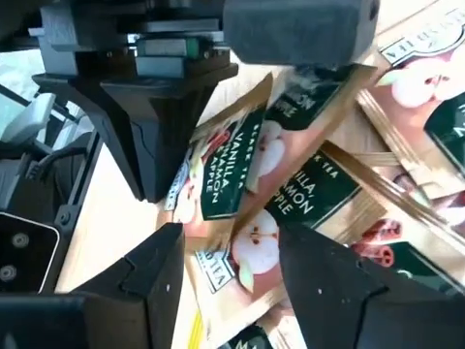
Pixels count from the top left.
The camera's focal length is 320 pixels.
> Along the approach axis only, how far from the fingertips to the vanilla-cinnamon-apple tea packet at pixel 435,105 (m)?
The vanilla-cinnamon-apple tea packet at pixel 435,105 is 0.011 meters ahead.
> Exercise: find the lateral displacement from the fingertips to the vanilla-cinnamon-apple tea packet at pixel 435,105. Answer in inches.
Approximately 2.7 inches right.
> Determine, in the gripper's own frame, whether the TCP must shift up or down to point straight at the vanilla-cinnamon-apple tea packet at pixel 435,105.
In the gripper's own frame, the vertical direction toward the vanilla-cinnamon-apple tea packet at pixel 435,105 is up.
